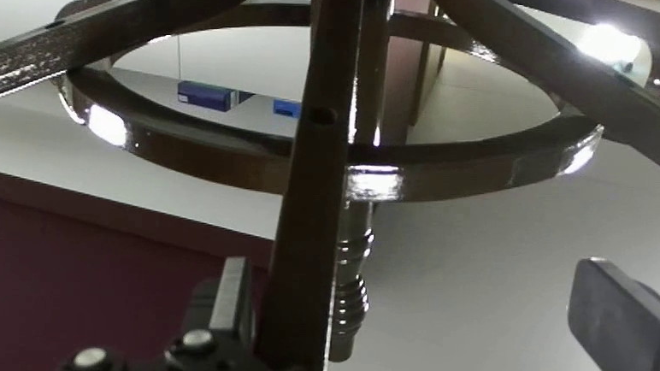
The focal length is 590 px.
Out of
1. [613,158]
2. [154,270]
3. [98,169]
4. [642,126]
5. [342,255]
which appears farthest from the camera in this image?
[613,158]

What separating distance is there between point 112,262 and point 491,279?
1.467m

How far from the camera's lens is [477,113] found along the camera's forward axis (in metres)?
3.891

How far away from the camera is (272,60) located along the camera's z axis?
6.856 ft

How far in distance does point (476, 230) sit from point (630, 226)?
0.774 meters

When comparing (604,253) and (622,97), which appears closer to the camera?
(622,97)

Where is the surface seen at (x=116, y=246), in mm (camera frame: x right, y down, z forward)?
(-825, 237, 2209)

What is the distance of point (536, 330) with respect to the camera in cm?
211.7

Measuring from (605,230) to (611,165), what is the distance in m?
0.775

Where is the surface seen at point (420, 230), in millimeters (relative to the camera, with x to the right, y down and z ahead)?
(393, 199, 2592)

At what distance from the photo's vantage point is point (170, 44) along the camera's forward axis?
2179 millimetres

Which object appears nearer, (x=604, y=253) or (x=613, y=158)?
(x=604, y=253)

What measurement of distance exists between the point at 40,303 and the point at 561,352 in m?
1.778

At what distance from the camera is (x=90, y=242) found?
2213 mm

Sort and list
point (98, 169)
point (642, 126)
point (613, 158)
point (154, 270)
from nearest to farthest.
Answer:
point (642, 126), point (154, 270), point (98, 169), point (613, 158)

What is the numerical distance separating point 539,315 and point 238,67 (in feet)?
4.693

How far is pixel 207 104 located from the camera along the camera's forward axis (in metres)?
2.212

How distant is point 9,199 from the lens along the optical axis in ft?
7.776

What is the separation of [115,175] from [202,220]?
48.8 cm

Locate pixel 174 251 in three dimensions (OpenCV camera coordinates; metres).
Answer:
(-0.598, 0.256, 2.213)

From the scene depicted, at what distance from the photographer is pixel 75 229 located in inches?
89.68

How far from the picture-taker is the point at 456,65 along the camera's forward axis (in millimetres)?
4787
